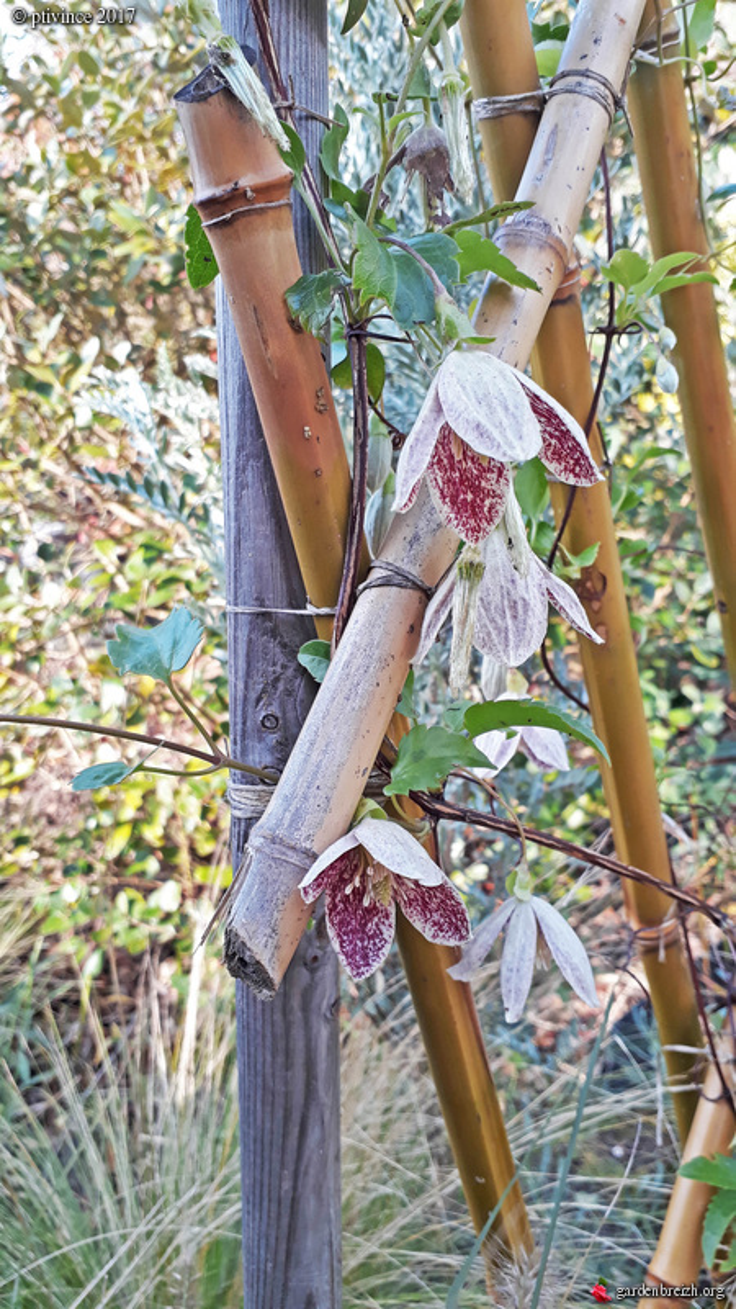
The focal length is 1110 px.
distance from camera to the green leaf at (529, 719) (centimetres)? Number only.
34.9
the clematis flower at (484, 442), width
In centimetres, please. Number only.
5.0
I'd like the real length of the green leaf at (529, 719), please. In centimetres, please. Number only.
4.4
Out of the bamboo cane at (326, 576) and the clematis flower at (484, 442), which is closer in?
clematis flower
